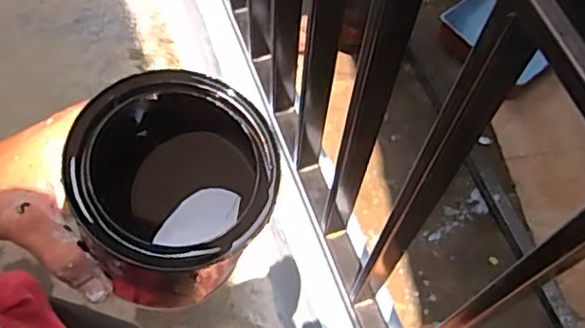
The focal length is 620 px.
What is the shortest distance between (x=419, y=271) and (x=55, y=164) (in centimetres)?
114.1

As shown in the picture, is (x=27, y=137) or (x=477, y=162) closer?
(x=27, y=137)

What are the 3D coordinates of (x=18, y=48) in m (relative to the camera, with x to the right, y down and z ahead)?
(-0.786, -0.331, 1.787)

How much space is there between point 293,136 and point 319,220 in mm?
136

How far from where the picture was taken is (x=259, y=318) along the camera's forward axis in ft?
4.734

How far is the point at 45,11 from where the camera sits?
1.854m

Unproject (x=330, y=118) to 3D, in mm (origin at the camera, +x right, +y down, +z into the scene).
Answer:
(96, -116, 1557)

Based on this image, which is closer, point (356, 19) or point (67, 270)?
point (67, 270)

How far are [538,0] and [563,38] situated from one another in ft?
0.067

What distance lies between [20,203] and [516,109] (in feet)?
4.566

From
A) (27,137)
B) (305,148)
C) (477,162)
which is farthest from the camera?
(477,162)

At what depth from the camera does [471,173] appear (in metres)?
1.446

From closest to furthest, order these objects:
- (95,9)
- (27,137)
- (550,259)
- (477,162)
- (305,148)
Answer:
(550,259), (27,137), (305,148), (477,162), (95,9)

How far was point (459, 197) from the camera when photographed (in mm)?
1438

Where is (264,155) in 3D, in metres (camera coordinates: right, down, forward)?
(-0.015, -0.004, 0.320)

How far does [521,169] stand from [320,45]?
58.6cm

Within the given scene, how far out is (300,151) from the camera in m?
0.866

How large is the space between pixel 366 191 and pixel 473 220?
0.880 feet

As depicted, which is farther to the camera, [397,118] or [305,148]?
[397,118]

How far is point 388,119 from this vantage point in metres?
1.521

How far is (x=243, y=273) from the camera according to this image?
1.456 m

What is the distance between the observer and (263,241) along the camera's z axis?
4.615 ft

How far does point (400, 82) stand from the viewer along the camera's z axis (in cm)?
154.7
